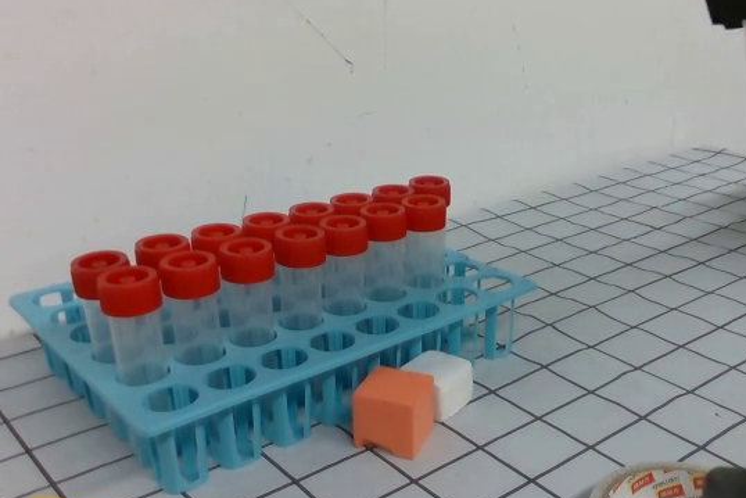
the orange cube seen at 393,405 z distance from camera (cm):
47
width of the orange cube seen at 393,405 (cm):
5
